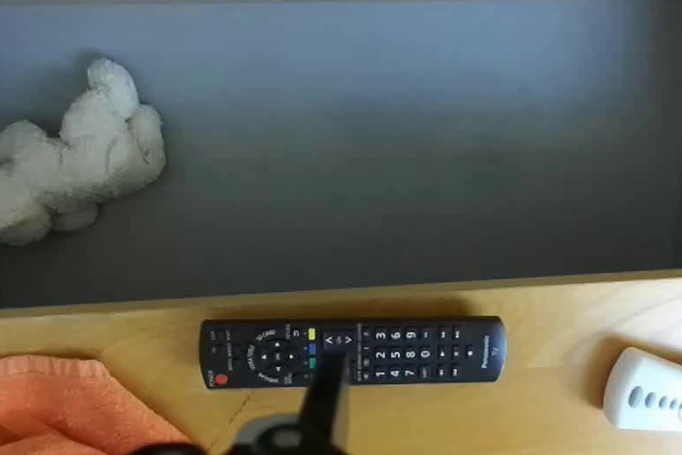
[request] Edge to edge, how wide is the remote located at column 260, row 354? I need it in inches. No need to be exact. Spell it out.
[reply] Two inches.
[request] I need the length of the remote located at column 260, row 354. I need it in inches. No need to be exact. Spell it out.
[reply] Eight inches.
